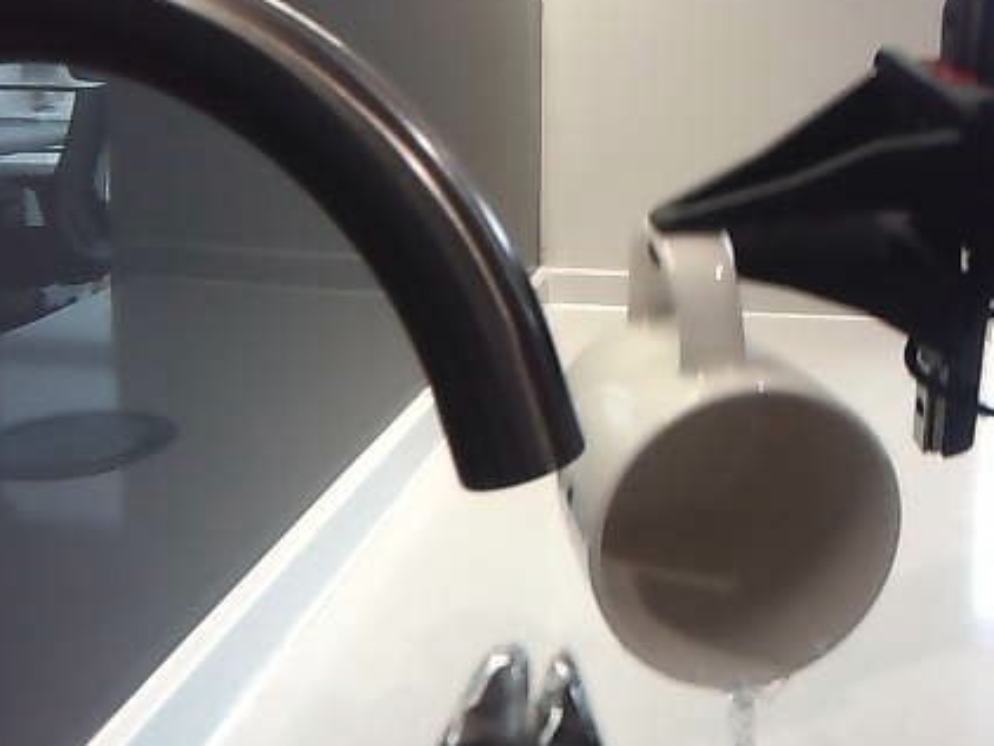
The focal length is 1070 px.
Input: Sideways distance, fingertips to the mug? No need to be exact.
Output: Right by 3 centimeters
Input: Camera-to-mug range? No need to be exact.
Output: 32 centimeters
